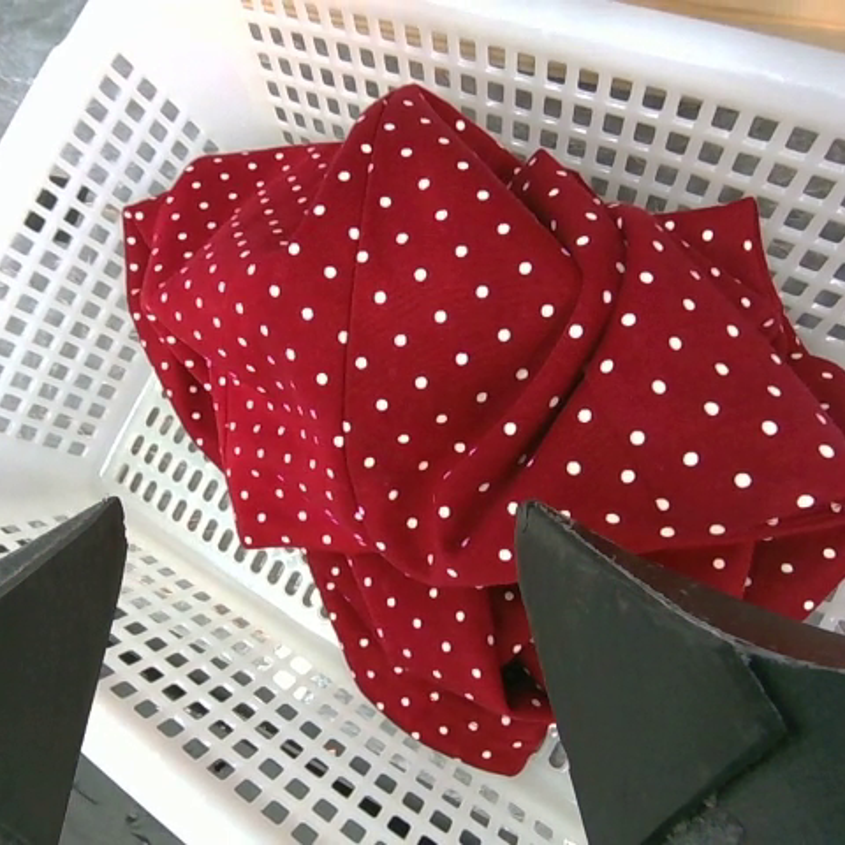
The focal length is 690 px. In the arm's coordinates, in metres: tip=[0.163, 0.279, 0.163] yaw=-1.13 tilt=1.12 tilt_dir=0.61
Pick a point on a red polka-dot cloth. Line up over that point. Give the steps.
Red polka-dot cloth: pixel (404, 326)
Where the gripper would land: (385, 536)
Gap right in the image: about 0.014 m
Gap up in the image: about 0.053 m
Image right, in the arm's axes = (cos(yaw), sin(yaw)) = (cos(-1.13), sin(-1.13)) = (0.427, -0.904)
Image up, in the arm's axes = (-sin(yaw), cos(yaw)) = (0.904, 0.427)
Move = gap right * image right + gap up * image up = 0.014 * (0.427, -0.904) + 0.053 * (0.904, 0.427) = (0.054, 0.010) m
Target = tip + move = (0.163, 0.279) + (0.054, 0.010) = (0.217, 0.289) m
Length of the move = sqrt(0.054^2 + 0.010^2) = 0.055 m
Lined up before the move (within 0.02 m)? 0.055 >= 0.02, so no
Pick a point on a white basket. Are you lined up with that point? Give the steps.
White basket: pixel (16, 409)
Where the gripper would land: (385, 536)
Gap right in the image: about -0.174 m
Gap up in the image: about 0.063 m
Image right, in the arm's axes = (cos(yaw), sin(yaw)) = (cos(-1.13), sin(-1.13)) = (0.427, -0.904)
Image up, in the arm's axes = (-sin(yaw), cos(yaw)) = (0.904, 0.427)
Move = gap right * image right + gap up * image up = -0.174 * (0.427, -0.904) + 0.063 * (0.904, 0.427) = (-0.017, 0.184) m
Target = tip + move = (0.163, 0.279) + (-0.017, 0.184) = (0.146, 0.463) m
Length of the move = sqrt((-0.017)^2 + 0.184^2) = 0.185 m
Lined up (within 0.02 m)? 0.185 >= 0.02, so no
